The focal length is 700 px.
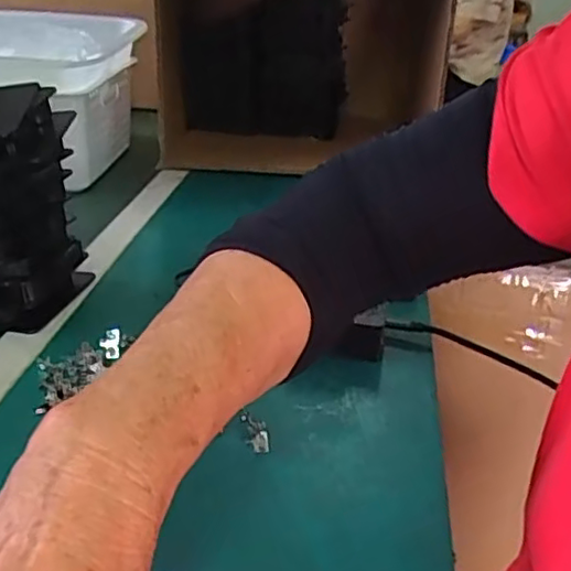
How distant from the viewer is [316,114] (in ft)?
3.55

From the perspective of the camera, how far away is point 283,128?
1.07 metres

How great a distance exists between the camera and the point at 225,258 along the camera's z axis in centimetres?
31.5

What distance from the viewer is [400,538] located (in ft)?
1.30

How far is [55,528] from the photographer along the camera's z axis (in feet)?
0.71

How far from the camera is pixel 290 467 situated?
0.44 m

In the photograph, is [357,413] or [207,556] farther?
[357,413]

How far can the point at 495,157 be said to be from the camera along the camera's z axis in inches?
11.55

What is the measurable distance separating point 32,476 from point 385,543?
22.9cm

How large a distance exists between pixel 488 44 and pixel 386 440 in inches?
83.23

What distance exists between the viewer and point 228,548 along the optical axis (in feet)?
1.27

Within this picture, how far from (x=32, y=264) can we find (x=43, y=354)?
0.07m

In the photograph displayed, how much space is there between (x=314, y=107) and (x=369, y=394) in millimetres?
654

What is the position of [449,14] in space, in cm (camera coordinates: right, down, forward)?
(18.5, -30.7, 82.3)

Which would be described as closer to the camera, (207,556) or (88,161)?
(207,556)

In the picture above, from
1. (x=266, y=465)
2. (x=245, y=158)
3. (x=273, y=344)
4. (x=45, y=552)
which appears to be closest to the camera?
(x=45, y=552)

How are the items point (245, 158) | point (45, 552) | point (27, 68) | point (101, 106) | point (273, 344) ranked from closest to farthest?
1. point (45, 552)
2. point (273, 344)
3. point (27, 68)
4. point (101, 106)
5. point (245, 158)

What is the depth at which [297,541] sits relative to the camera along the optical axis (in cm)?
39.5

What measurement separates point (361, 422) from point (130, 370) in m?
0.26

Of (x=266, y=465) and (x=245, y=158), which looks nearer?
(x=266, y=465)

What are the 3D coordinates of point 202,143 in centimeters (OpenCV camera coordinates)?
(-11.9, -20.1, 99.6)

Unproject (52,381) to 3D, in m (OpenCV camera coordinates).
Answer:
(-0.167, 0.069, 0.490)

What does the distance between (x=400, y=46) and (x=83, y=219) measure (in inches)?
22.96
